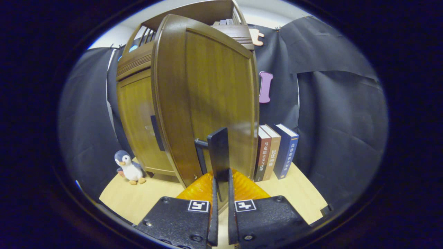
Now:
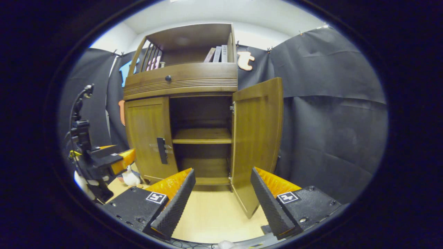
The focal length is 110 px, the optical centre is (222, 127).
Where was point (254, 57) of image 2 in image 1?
[263, 34]
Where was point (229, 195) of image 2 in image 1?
hidden
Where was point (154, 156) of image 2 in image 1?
[151, 141]
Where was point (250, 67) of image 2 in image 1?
[261, 42]
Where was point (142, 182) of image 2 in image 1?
[144, 175]
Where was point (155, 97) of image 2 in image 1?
[148, 68]
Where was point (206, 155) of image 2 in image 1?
hidden
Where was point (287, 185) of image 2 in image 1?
on the gripper
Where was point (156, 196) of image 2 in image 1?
on the gripper
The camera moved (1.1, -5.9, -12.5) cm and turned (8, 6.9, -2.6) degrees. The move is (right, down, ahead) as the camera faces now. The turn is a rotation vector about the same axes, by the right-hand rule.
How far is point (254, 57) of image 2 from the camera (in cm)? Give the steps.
Same point in image 1: (263, 34)
Lens distortion: too large to triangulate
Depth by eye ~ 92.9 cm
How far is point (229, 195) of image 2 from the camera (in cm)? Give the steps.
Same point in image 1: hidden, so can't triangulate
Depth by eye ~ 51.0 cm
